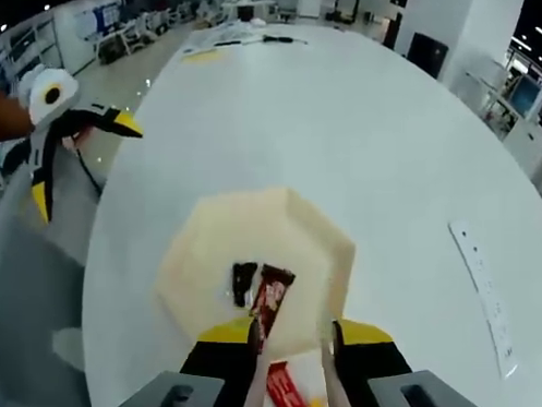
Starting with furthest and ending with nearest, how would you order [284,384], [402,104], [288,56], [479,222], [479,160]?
1. [288,56]
2. [402,104]
3. [479,160]
4. [479,222]
5. [284,384]

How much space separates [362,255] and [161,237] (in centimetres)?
26.7

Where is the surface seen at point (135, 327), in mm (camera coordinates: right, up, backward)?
(-168, -143, -214)

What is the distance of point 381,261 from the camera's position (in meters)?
0.268

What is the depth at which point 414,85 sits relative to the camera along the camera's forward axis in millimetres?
673

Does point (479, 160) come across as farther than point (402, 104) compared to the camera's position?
No

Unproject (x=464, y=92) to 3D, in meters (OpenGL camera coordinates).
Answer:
(2.080, 1.324, -1.679)

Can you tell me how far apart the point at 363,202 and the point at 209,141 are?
0.939 ft

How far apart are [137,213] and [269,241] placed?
0.208 meters

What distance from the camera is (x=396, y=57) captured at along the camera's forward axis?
3.066 ft

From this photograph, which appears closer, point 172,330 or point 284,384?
point 284,384

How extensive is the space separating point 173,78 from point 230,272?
0.669 m

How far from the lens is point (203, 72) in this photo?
2.072ft

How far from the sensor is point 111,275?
252 millimetres

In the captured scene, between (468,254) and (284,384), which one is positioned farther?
(468,254)

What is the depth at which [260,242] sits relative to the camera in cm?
28.0

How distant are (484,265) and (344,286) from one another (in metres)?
0.278

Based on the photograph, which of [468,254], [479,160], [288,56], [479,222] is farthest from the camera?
[288,56]

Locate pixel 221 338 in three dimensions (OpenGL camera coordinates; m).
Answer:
(-0.021, -0.054, -0.080)

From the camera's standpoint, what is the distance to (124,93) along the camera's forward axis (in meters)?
2.740

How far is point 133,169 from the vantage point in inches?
14.56

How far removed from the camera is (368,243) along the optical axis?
0.931 feet

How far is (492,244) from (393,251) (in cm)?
24.0
